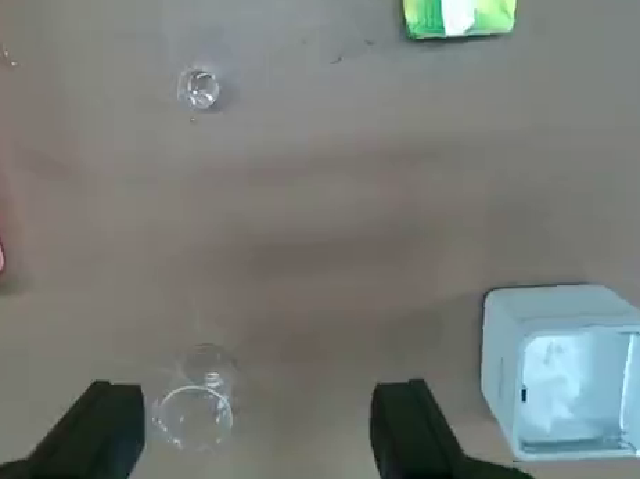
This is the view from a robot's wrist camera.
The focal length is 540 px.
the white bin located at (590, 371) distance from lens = 25 inches
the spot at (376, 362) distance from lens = 26 inches
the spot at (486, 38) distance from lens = 22 inches
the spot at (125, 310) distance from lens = 24 inches
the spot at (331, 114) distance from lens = 22 inches
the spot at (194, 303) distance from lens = 24 inches
